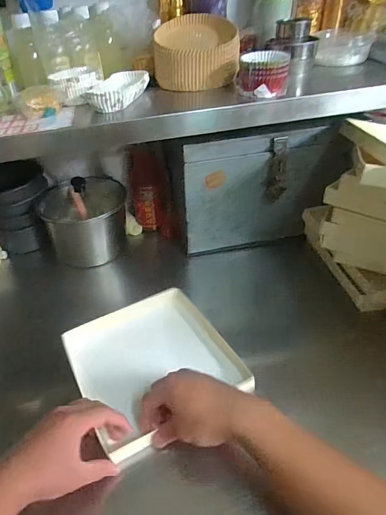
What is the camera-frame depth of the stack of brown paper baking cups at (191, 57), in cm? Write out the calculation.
Edges: (153, 52), (239, 52)
Real span across the line of sight ~ 15.5 cm
Apparent span = 239 - 153 = 86 px
Focal length ~ 370 px
Distance from the camera = focal length * real span / apparent span = 370 * 15.5 / 86 = 66.7 cm
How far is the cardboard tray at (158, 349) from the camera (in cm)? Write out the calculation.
Edges: (98, 443), (242, 360)
Real span across the line of sight ~ 25.3 cm
Apparent span = sqrt((242 - 98)**2 + (443 - 360)**2) = 166 px
Distance from the camera = focal length * real span / apparent span = 370 * 25.3 / 166 = 56.4 cm
